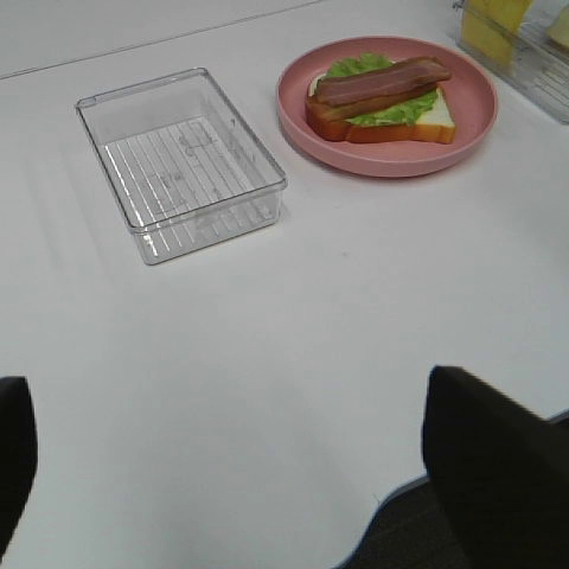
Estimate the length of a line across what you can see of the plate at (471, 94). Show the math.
Real span ~ 20.4 cm
Opposite edges: (277, 107), (497, 107)
Apparent span = 497 - 277 = 220 px
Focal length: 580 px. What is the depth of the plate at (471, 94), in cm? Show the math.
Distance = focal length * real span / apparent span = 580 * 20.4 / 220 = 53.8 cm
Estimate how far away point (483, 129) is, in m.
0.533
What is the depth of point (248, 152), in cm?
52.9
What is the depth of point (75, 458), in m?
0.372
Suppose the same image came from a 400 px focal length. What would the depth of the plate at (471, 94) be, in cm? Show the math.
Distance = focal length * real span / apparent span = 400 * 20.4 / 220 = 37.1 cm
